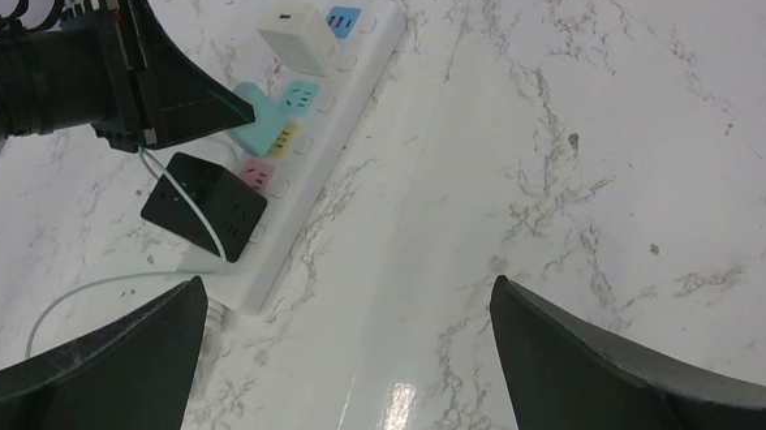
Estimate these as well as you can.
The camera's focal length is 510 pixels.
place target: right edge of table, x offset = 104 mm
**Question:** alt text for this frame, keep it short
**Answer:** Power strip on a marbled tabletop

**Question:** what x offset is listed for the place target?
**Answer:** The place target's x offset is 104 mm.

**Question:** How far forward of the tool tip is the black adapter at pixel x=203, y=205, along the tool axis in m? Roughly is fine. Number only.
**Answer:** 0.17

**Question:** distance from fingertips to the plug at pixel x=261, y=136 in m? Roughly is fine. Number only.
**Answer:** 0.28

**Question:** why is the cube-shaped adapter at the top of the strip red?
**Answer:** It's not red, it's white

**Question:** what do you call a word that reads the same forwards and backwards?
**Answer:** It's called a palindrome, like "level".

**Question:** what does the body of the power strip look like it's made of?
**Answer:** Plastic, by the look of it

